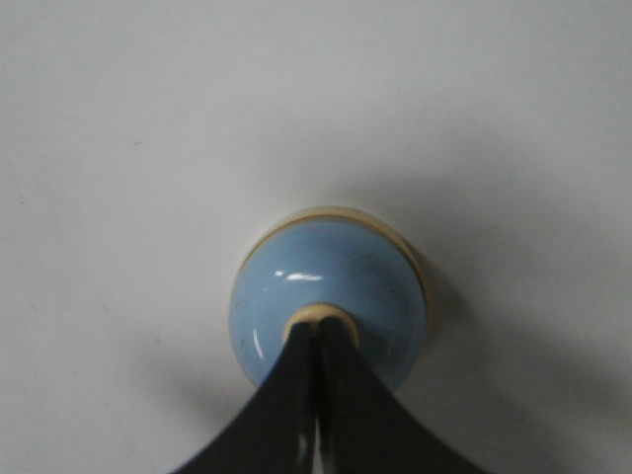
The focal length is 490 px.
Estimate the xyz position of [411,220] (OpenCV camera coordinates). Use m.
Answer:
(0.032, -0.002, 0.160)

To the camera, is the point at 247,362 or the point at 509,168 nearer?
the point at 247,362

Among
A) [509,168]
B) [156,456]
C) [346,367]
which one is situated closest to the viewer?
[346,367]

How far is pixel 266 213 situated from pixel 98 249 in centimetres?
6.1

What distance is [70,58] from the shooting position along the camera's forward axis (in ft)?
0.54

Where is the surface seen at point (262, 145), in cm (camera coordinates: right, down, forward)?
(-1.7, -2.7, 16.2)

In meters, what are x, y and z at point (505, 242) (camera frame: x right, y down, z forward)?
(0.062, 0.005, 0.158)

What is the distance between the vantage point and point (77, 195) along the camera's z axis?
0.17 metres

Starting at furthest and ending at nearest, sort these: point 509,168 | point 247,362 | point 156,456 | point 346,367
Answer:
point 156,456 → point 509,168 → point 247,362 → point 346,367

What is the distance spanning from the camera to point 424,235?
0.16m

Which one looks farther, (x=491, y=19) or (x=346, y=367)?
(x=491, y=19)

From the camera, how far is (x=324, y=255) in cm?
12.9

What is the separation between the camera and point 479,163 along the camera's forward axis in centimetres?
15.6

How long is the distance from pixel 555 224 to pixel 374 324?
73 mm

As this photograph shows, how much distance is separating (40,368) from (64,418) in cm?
2.0

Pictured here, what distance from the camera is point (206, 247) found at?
16.7cm

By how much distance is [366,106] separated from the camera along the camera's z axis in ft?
0.52

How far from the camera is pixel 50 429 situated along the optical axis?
0.18 m

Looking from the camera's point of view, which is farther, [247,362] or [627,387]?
[627,387]

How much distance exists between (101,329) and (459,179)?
13.4 cm

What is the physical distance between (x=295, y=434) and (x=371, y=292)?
61mm

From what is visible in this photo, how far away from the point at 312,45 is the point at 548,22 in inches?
2.87

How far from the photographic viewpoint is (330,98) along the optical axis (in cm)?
15.9
